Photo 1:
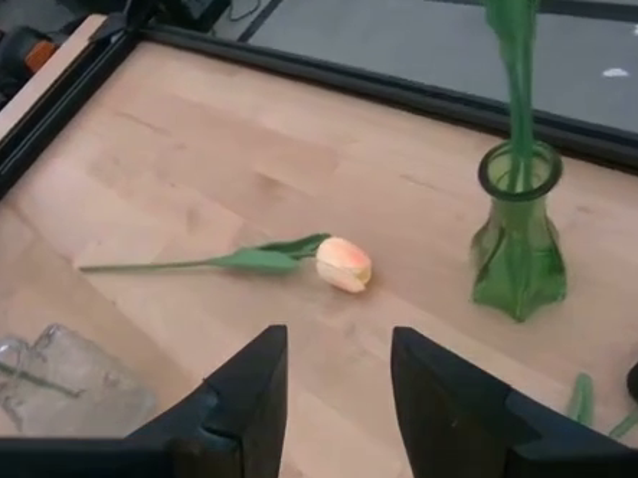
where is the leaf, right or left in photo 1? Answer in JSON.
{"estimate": "right"}

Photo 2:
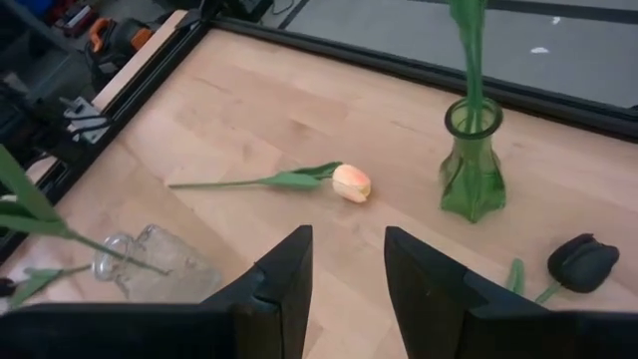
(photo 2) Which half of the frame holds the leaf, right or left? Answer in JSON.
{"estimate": "right"}

